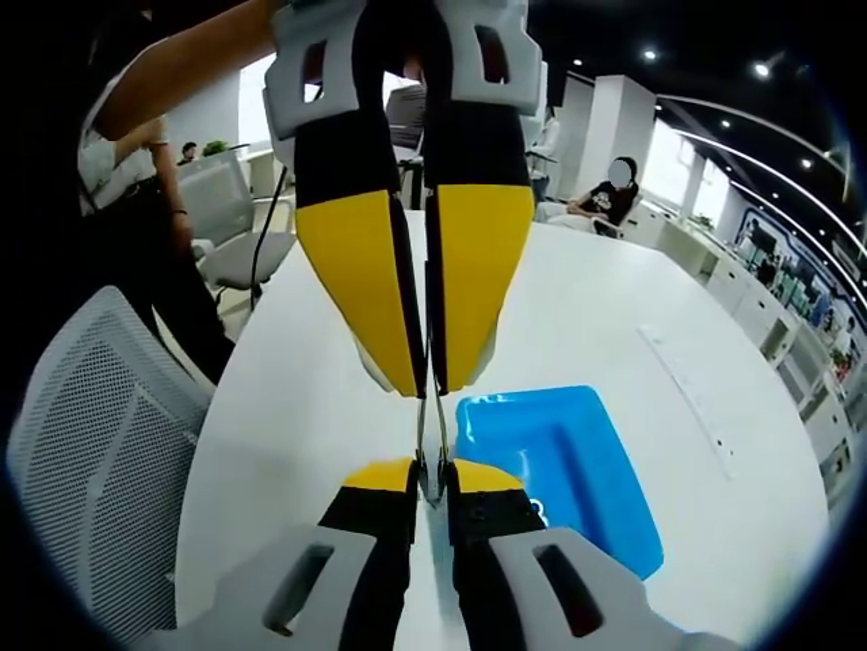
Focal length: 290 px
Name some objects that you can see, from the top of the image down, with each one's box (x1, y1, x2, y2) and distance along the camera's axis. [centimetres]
1. white cabinet: [240, 149, 282, 198], 299.0 cm
2. gray mesh chair: [179, 151, 295, 292], 105.6 cm
3. white cabinet: [620, 203, 667, 248], 247.5 cm
4. blue plastic tray: [455, 387, 664, 579], 21.3 cm

